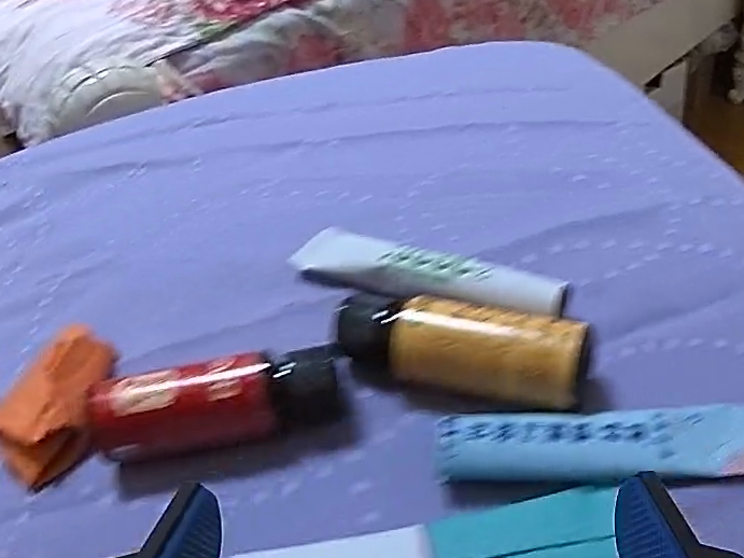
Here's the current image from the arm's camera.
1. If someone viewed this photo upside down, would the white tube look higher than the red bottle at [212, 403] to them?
no
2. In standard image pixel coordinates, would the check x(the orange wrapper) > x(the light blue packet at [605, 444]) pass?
no
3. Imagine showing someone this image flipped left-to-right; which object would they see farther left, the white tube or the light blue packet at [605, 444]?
the light blue packet
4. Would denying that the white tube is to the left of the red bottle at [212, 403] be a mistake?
no
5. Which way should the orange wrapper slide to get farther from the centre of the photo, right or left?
left
